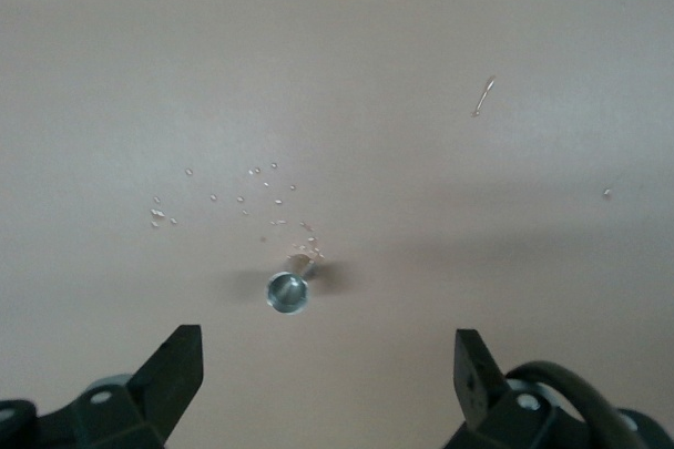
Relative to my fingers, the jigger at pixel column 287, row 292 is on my left.
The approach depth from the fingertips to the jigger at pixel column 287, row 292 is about 34 cm.
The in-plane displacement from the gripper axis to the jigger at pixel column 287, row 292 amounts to 7 cm left and 9 cm down.
